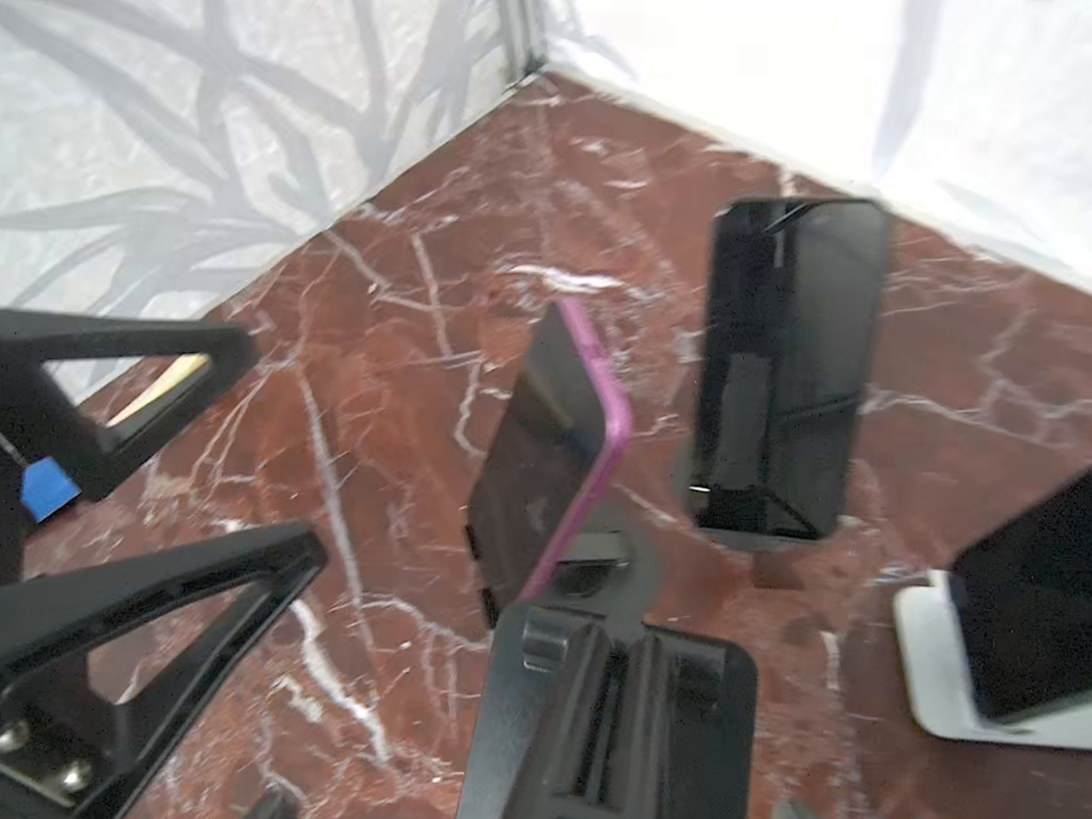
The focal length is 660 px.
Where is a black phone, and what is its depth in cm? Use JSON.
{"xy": [801, 254], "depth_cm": 27.9}
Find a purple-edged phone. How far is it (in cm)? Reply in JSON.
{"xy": [560, 441], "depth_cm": 25.9}
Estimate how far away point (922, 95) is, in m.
0.45
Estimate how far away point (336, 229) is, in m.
0.58
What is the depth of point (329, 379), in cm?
48.6
